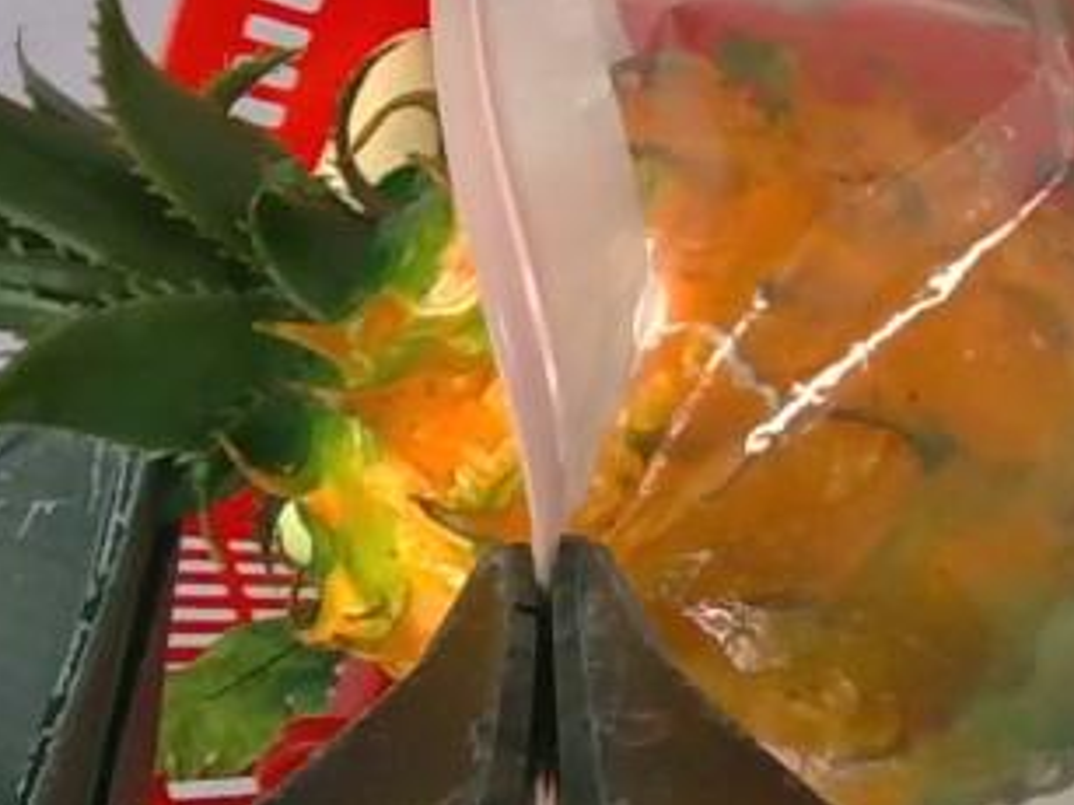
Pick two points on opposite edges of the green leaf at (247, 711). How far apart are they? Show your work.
Actual size ~ 4.0 cm
Opposite edges: (203, 655), (273, 743)
Size in pixels = sqrt((273 - 203)**2 + (743 - 655)**2) = 112 px
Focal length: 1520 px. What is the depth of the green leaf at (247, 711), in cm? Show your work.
Depth = focal length * actual size / size in pixels = 1520 * 4.0 / 112 = 54.3 cm
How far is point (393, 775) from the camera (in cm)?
8.8
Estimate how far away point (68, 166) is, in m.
0.180
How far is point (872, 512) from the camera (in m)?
0.176
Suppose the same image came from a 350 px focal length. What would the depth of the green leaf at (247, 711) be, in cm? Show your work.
Depth = focal length * actual size / size in pixels = 350 * 4.0 / 112 = 12.5 cm
